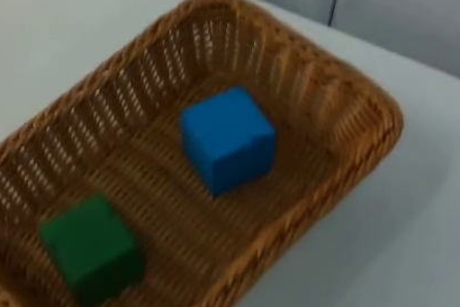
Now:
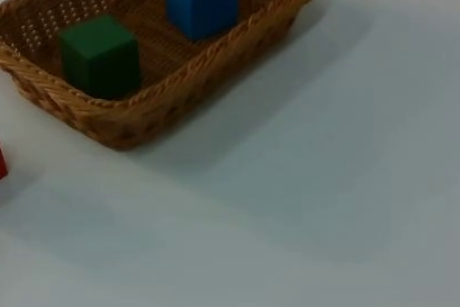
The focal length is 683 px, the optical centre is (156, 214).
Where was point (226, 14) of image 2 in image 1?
[258, 164]
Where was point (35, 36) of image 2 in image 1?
[14, 194]
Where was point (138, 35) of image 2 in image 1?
[146, 179]
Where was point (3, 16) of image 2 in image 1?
out of view
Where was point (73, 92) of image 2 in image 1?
out of view
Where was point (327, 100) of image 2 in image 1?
[381, 305]
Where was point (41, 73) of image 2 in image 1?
out of view
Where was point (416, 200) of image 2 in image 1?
out of view
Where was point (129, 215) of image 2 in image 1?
out of view
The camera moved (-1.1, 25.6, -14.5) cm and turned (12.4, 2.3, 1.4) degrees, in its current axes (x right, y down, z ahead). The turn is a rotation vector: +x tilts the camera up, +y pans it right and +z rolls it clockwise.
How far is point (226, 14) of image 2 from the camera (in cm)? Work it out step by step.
Same point in image 1: (258, 164)
Lens distortion: small
Without the rotation = (258, 164) rotated by (-12.4, -2.3, -1.4) degrees = (231, 310)
Disparity in y = 310 − 14 = 296 px
Pixels from centre = 310 − 214 = 96 px
Depth = (focal length × move down − pixels from centre × move ahead) / disparity = (683 × 25.6 − 96 × (-14.5)) / 296 = (17484.8 − (-1392)) / 296 = 18876.8 / 296 = 63.8 cm
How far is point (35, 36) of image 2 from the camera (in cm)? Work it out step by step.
Same point in image 1: (14, 194)
Lens distortion: small
Without the rotation = (14, 194) rotated by (-12.4, -2.3, -1.4) degrees = (-16, 348)
Disparity in y = 348 − 36 = 312 px
Pixels from centre = 348 − 214 = 134 px
Depth = (focal length × move down − pixels from centre × move ahead) / disparity = (683 × 25.6 − 134 × (-14.5)) / 312 = (17484.8 − (-1943)) / 312 = 19427.8 / 312 = 62.3 cm
